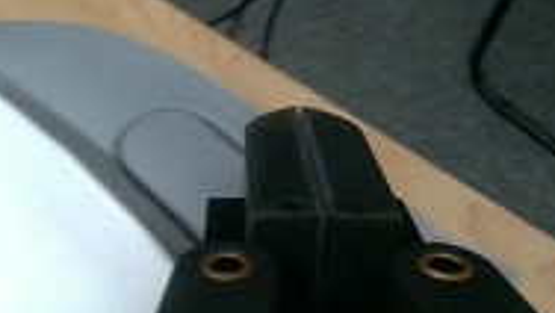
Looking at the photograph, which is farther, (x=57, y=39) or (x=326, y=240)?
(x=57, y=39)

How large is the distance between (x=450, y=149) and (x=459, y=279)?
3.636ft

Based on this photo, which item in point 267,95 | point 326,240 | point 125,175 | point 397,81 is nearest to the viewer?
point 326,240

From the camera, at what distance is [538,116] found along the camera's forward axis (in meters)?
1.183

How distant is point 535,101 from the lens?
1.198m

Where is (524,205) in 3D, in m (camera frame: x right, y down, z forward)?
(0.403, 0.079, 1.086)

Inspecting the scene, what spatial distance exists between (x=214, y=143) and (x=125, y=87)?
0.024 m

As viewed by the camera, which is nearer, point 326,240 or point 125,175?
point 326,240

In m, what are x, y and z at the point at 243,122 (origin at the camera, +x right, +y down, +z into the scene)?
(-0.006, -0.006, 0.120)

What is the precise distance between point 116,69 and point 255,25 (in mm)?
1192

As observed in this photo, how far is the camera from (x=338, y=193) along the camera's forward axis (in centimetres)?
8.4

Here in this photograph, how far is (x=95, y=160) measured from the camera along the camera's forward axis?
0.105 m

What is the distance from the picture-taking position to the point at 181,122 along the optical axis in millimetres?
124

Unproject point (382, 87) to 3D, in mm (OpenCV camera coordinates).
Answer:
(195, -131, 1218)

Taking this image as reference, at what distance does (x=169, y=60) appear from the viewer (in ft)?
0.451

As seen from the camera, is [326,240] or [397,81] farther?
[397,81]

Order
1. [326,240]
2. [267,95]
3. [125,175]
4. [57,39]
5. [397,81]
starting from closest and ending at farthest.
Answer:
[326,240], [125,175], [57,39], [267,95], [397,81]

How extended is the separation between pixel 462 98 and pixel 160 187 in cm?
116.5

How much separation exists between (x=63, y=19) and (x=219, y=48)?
0.126 meters

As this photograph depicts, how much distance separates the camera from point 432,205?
39.9cm

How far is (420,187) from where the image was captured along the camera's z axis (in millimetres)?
406

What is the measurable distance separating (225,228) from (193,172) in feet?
0.056

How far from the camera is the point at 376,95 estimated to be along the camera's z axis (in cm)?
120.7
